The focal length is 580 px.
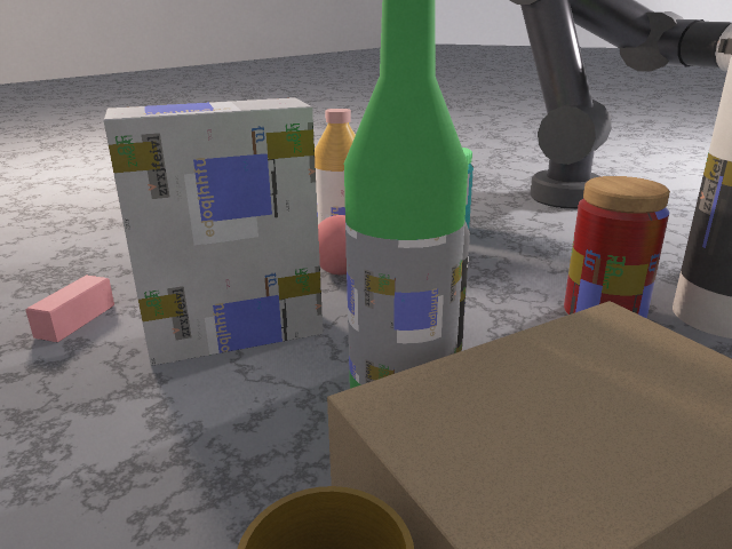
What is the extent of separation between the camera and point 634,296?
0.513 m

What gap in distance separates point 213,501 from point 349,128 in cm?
47.0

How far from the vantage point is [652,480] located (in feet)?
0.845

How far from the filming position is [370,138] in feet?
1.086

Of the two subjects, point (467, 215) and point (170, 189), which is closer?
point (170, 189)

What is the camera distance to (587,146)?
0.823 m

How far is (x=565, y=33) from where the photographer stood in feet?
2.659

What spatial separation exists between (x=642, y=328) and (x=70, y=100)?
7.020ft

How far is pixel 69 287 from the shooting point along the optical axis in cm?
55.9

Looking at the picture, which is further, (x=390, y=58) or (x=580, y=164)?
(x=580, y=164)

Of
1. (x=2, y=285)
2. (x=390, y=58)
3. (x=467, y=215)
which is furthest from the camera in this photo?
(x=467, y=215)

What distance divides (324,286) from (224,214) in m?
0.191

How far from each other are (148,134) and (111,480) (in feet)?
0.781

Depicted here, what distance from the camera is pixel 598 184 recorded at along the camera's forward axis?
1.680 feet

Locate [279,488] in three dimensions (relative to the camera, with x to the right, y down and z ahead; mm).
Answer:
(-54, 134, 363)

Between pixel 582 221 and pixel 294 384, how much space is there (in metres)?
0.288

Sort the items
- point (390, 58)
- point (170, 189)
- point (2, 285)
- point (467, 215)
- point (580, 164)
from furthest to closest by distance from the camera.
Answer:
1. point (580, 164)
2. point (467, 215)
3. point (2, 285)
4. point (170, 189)
5. point (390, 58)

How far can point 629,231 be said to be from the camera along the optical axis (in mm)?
488

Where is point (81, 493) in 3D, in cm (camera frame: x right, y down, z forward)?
(-17.7, 13.6, 36.1)

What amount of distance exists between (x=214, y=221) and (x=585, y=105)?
605 millimetres

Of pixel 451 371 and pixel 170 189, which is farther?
pixel 170 189

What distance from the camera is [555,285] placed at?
2.055ft

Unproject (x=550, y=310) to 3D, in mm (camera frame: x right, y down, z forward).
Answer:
(183, 36, 574)
